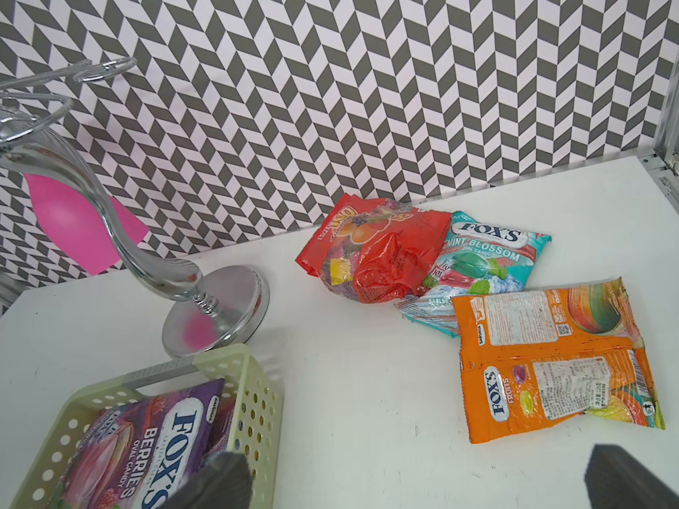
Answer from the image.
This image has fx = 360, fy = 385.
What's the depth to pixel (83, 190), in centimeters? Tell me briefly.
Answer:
Along the camera's viewing axis, pixel (83, 190) is 39.7cm out.
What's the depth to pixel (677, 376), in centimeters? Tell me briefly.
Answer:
Along the camera's viewing axis, pixel (677, 376) is 27.3cm out.
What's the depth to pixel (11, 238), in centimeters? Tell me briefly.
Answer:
Along the camera's viewing axis, pixel (11, 238) is 68.4cm out.
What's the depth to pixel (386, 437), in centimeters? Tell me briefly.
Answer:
Along the camera's viewing axis, pixel (386, 437) is 33.4cm out.
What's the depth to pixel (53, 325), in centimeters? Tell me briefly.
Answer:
Along the camera's viewing axis, pixel (53, 325) is 64.9cm out.
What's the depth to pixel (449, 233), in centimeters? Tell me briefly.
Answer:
Along the camera's viewing axis, pixel (449, 233) is 43.7cm out.
